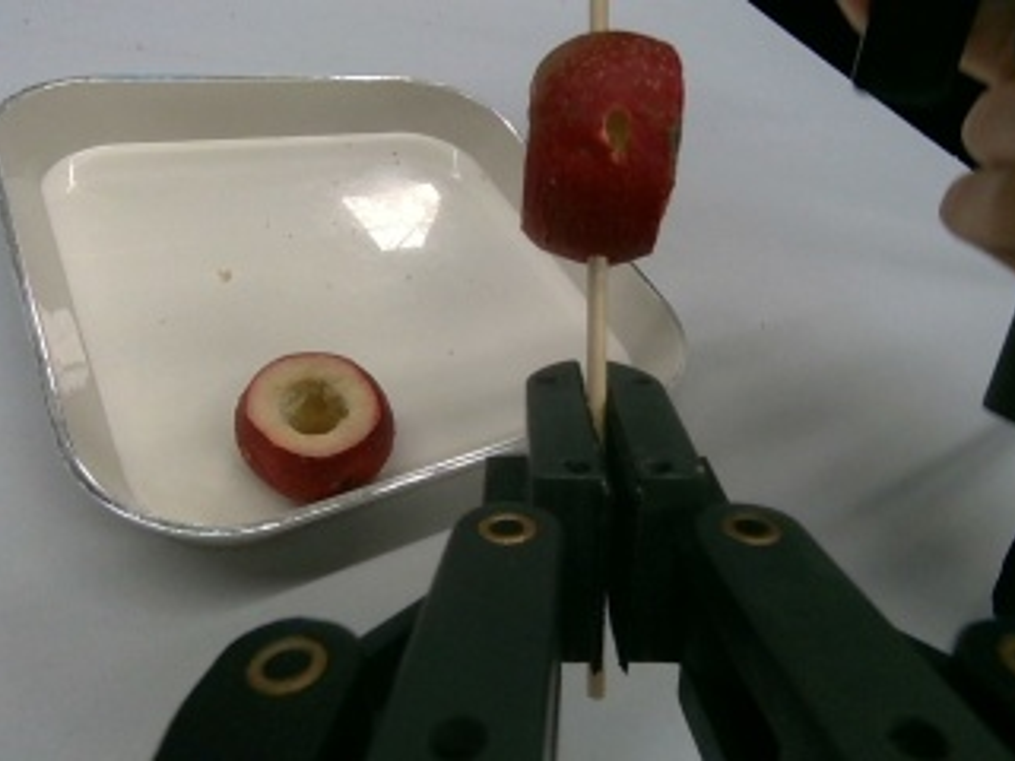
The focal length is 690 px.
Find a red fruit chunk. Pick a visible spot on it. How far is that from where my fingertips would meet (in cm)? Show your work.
Where the fingertips would meet: pixel (576, 426), depth ≈ 11.4 cm
Red fruit chunk: pixel (607, 84), depth ≈ 7.1 cm
Ahead = object depth - fingertip depth = 7.1 - 11.4 = -4.3 cm
Right of the fingertips ≈ 0.0 cm
Down from the fingertips ≈ -3.8 cm
Straight-line distance = sqrt(ahead^2 + right^2 + down^2) = sqrt((-4.3)^2 + 0.0^2 + (-3.8)^2) = 5.7 cm
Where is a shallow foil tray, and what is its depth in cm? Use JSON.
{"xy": [252, 220], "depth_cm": 19.5}
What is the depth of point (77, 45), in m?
0.229
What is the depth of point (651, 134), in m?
0.073
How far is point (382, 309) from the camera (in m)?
0.187
